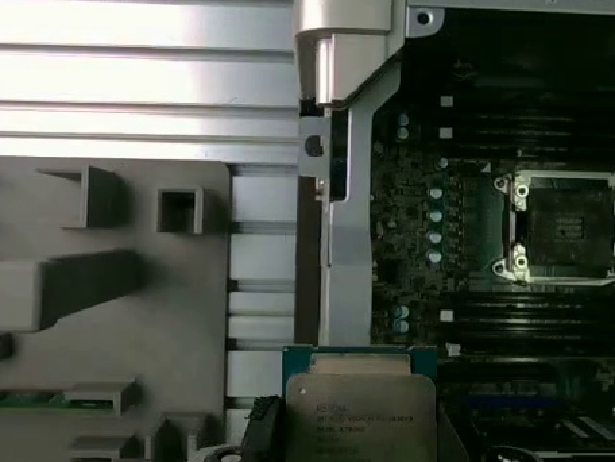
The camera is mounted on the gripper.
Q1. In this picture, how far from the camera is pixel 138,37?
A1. Roughly 36.8 cm from the viewpoint.

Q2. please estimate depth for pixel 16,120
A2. 37.1 cm or so.

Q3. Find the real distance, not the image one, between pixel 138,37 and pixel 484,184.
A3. 25.8 cm or so.

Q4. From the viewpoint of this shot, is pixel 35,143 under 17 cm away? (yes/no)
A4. No.

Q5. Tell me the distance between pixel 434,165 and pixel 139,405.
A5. That's roughly 25.3 cm.

